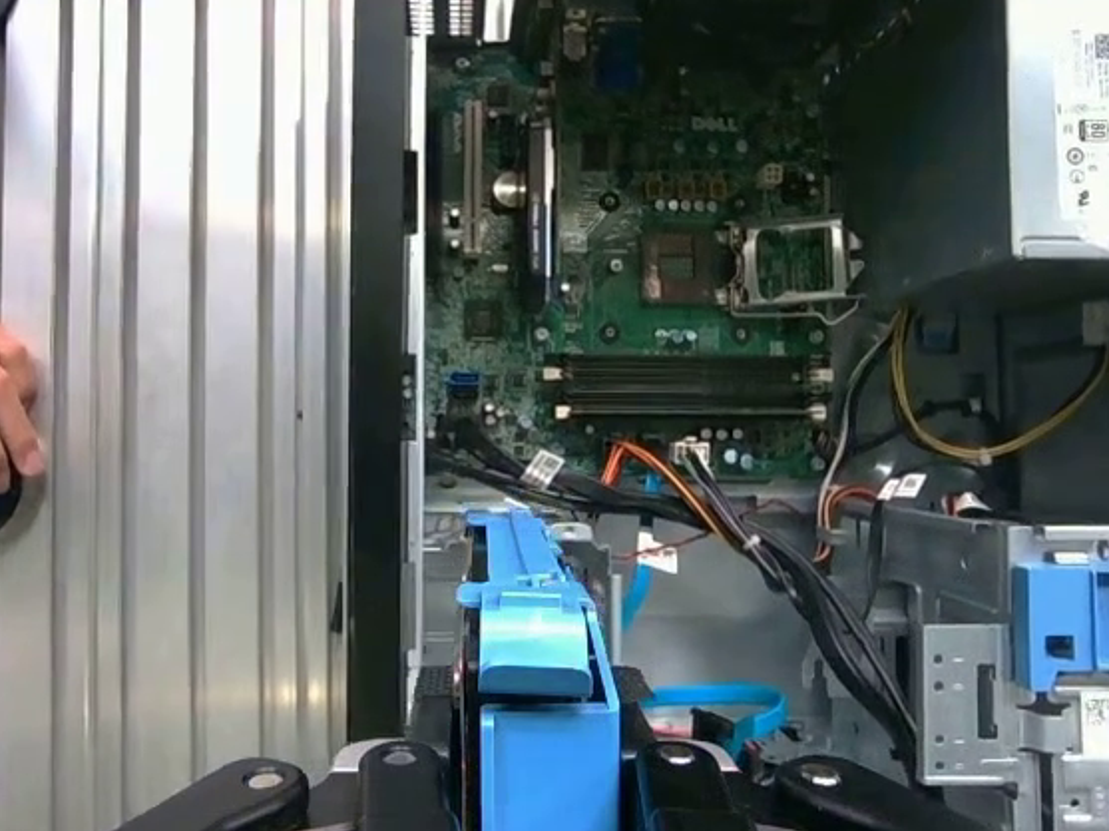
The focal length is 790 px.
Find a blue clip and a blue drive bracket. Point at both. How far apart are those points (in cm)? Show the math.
Blue clip: at (532, 630), depth ≈ 12.9 cm
Blue drive bracket: at (546, 684), depth ≈ 12.1 cm
Gap across the image ≈ 0.6 cm
Depth gap = 12.9 - 12.1 = 0.8 cm
Total distance = √(gap across the image² + depth gap²) = √(0.6² + 0.8²) = 1.0 cm
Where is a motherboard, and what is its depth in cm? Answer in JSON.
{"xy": [644, 252], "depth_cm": 44.4}
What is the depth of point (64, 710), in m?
0.45
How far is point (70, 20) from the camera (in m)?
0.47
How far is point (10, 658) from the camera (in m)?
0.45
